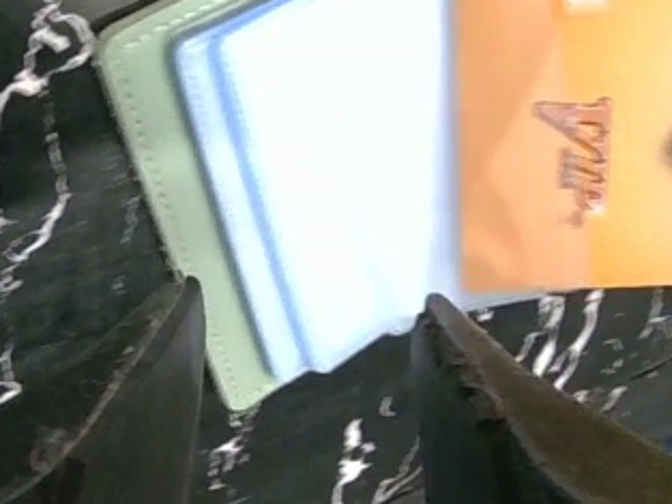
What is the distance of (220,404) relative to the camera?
0.225 meters

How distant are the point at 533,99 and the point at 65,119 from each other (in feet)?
0.311

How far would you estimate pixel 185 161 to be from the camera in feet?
0.573

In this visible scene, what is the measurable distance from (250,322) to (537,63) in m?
0.083

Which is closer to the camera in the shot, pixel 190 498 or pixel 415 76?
pixel 415 76

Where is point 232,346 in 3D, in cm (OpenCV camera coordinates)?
(-2.3, 2.1, 20.8)

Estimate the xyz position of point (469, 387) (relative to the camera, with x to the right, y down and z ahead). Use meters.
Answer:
(0.014, 0.014, 0.099)

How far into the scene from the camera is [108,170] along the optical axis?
17.0 cm

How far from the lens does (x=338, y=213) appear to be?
0.198 m

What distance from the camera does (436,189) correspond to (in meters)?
0.208

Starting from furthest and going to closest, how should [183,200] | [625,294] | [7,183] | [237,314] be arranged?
[625,294]
[237,314]
[183,200]
[7,183]

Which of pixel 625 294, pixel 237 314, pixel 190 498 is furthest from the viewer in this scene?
pixel 625 294

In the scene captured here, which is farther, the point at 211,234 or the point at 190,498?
the point at 190,498

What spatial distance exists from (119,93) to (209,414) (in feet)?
0.309

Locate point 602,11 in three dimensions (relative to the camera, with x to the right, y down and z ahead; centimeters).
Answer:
(5.3, -4.8, 18.2)

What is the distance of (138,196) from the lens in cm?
17.7

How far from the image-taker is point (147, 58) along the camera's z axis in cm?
15.9

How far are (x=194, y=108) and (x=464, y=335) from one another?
7.6cm

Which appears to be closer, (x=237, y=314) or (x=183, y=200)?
(x=183, y=200)

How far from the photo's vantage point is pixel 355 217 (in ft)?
0.661

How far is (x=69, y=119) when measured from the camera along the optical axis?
159 mm

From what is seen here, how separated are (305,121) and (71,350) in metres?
0.067

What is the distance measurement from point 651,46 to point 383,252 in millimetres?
72
